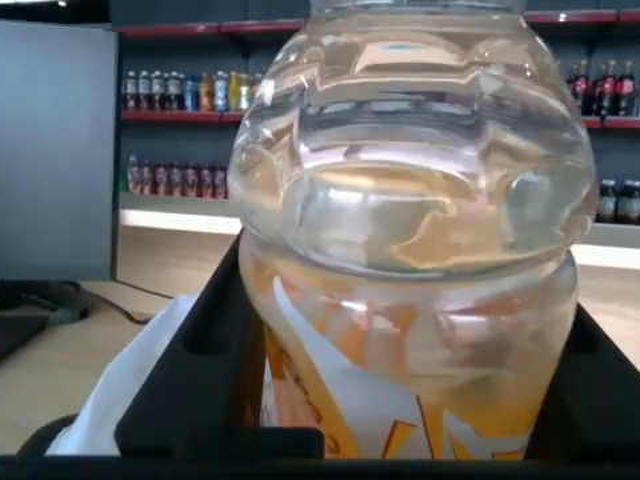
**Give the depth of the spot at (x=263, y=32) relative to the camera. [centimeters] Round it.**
174 centimeters

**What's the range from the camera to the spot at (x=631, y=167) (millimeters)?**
1568 millimeters

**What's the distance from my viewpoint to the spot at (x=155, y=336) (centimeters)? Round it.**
33 centimeters

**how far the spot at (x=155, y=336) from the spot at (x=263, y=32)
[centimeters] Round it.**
168 centimeters

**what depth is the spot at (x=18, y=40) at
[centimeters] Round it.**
48 centimeters

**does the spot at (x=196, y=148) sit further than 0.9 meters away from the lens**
Yep

